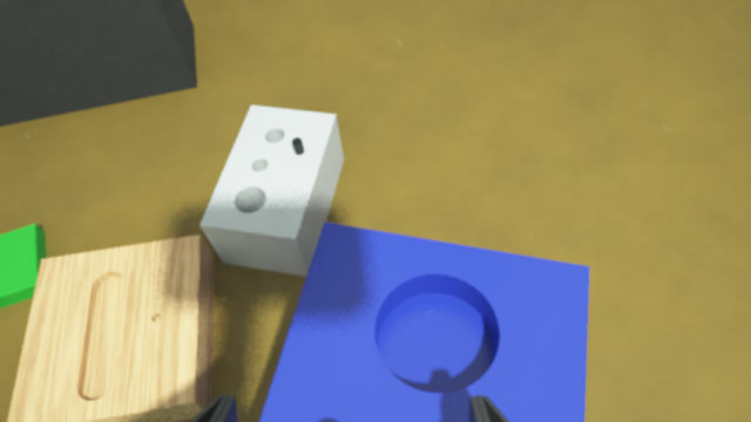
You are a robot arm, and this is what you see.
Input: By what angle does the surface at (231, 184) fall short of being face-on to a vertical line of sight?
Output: 0 degrees
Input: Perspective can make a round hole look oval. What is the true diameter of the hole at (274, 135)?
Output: 1 centimetre
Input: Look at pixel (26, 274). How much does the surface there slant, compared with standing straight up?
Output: 90 degrees
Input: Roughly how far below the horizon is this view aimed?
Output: 57 degrees
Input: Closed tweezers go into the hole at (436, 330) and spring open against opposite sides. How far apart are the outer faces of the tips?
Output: 4 centimetres
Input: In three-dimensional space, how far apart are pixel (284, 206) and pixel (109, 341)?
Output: 10 centimetres
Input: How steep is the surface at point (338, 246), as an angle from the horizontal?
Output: 0 degrees
